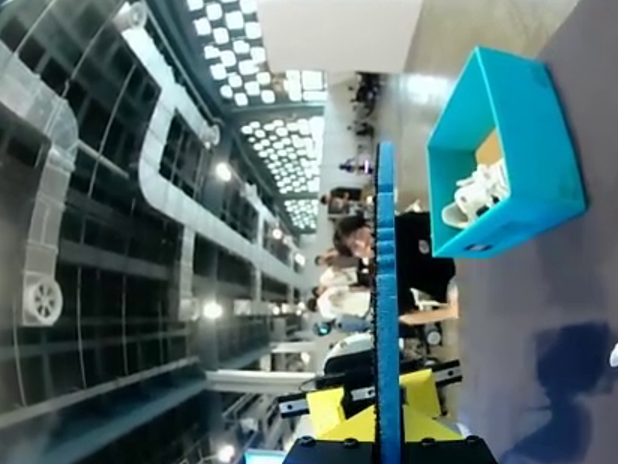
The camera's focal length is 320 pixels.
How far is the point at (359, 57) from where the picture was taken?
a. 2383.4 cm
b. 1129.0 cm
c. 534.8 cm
c.
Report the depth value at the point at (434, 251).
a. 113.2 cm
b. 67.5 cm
b.
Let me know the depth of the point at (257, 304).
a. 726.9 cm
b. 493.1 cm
a.
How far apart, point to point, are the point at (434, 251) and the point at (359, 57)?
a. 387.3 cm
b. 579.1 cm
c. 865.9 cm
b.
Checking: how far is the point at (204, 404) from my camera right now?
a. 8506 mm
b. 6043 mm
b.
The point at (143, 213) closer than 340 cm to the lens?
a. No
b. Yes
a.
